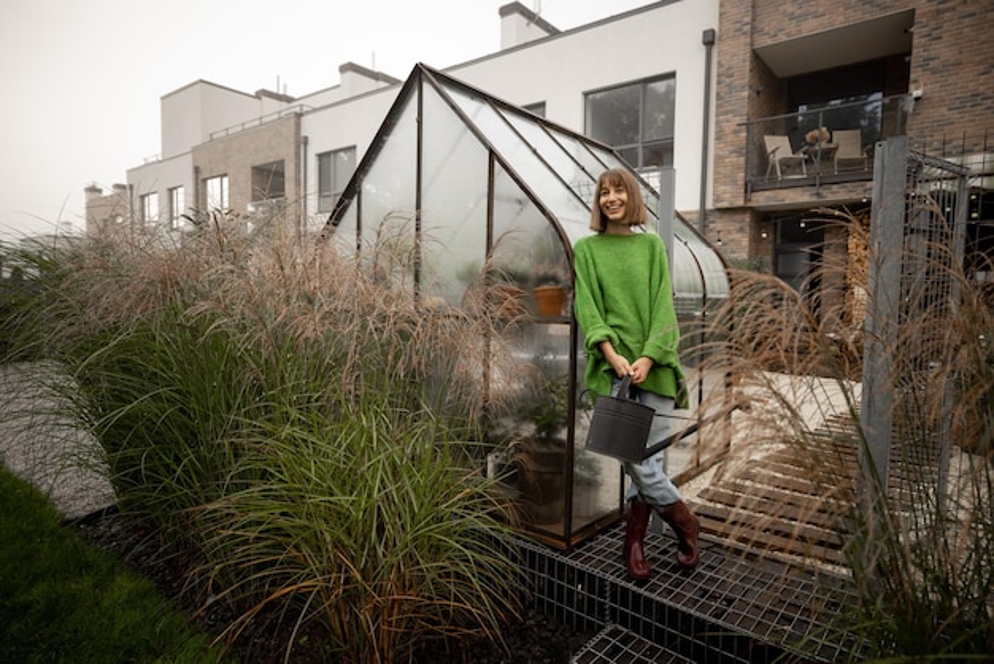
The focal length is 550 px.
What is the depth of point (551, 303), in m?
2.590
